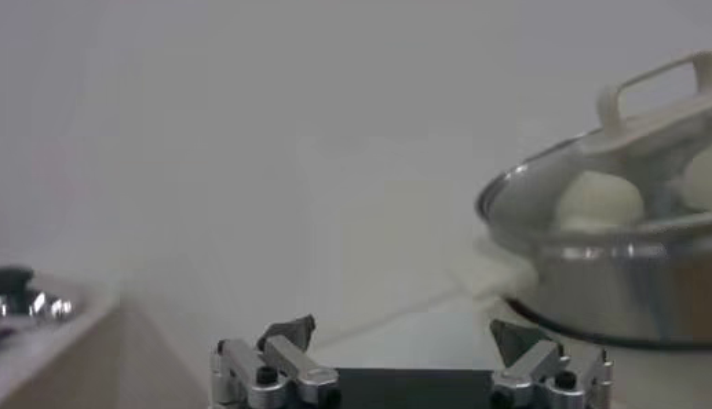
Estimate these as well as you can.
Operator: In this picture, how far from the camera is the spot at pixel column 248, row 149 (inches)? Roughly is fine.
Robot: Estimated at 26 in.
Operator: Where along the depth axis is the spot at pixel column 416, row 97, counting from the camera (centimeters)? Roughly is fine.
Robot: It's about 64 cm away.
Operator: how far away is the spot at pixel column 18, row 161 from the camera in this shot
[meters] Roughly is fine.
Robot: Roughly 0.65 m from the viewpoint.
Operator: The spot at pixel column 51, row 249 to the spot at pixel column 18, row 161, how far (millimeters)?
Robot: Around 129 mm.
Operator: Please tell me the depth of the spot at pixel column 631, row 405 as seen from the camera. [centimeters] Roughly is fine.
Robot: 27 cm.
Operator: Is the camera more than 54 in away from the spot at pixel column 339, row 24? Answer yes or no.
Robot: No.
